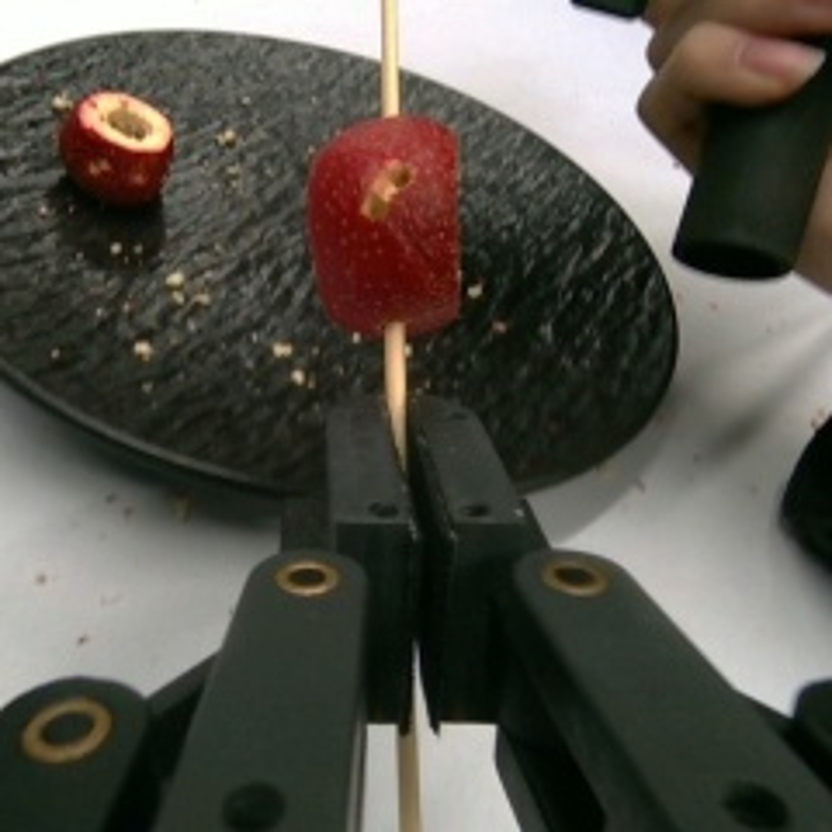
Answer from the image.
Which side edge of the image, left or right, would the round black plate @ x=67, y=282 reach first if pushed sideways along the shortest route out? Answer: left
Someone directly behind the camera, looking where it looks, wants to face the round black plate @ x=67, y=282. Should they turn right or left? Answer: left
